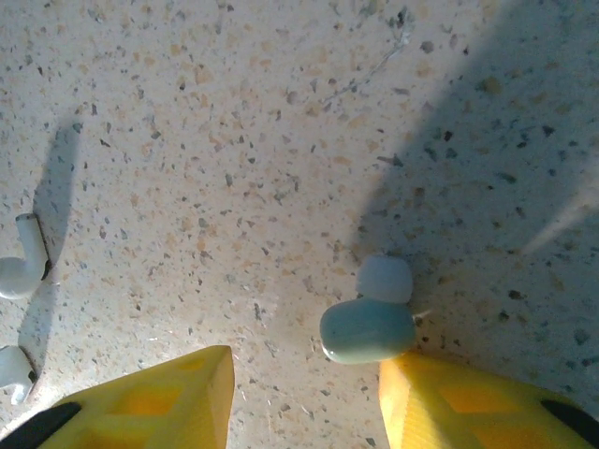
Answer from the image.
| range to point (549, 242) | 7.0 cm. |
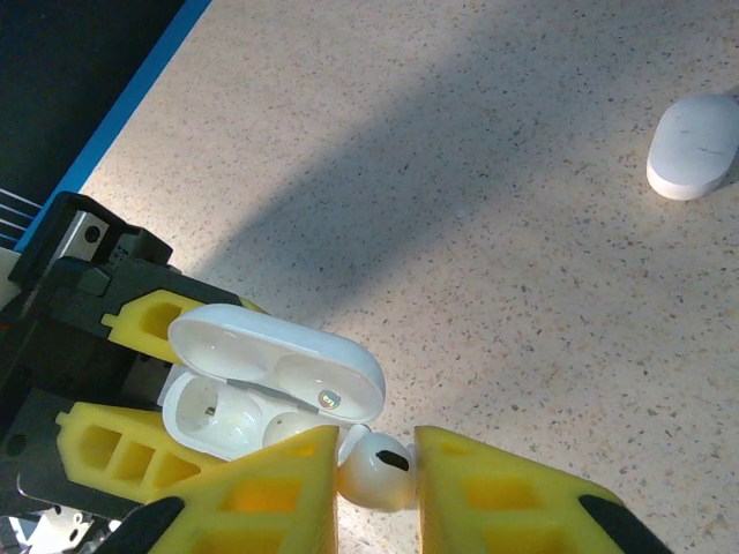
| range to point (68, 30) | 54.0 cm. |
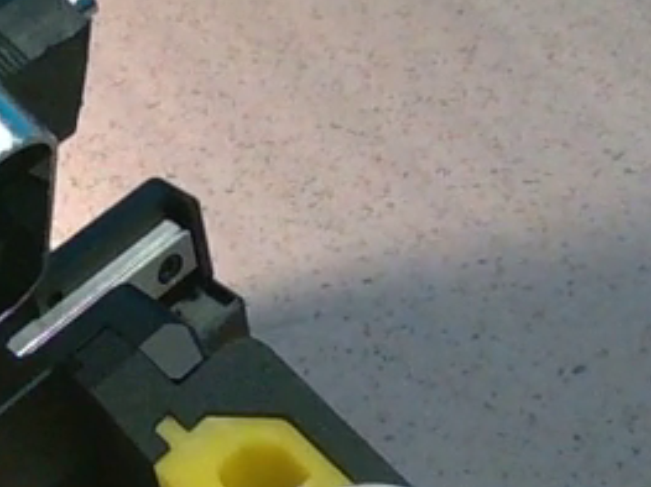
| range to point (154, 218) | 16.9 cm. |
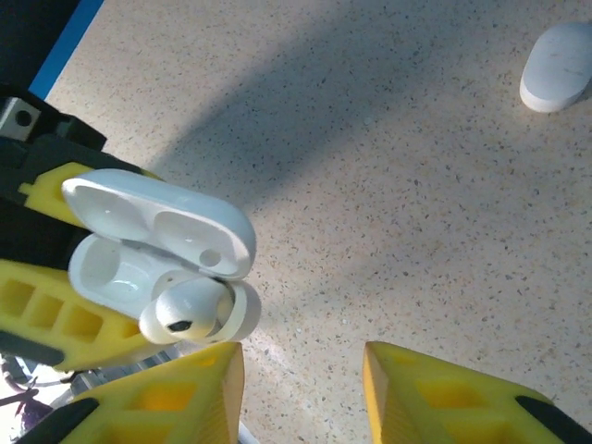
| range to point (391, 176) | 30.3 cm. |
